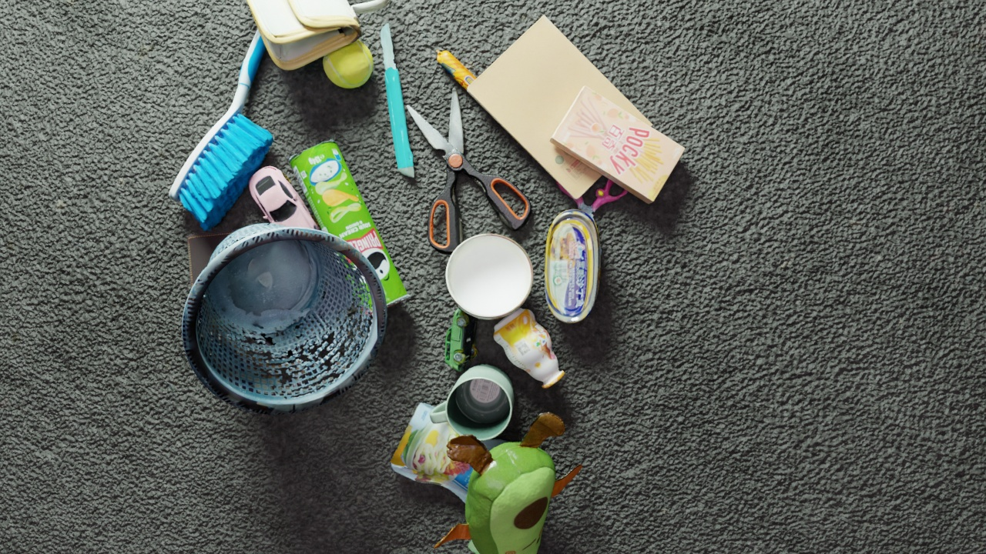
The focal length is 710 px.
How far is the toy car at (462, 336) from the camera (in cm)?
95.8
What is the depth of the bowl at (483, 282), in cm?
93.5
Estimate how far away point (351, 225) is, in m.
0.91
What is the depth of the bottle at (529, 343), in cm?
94.3
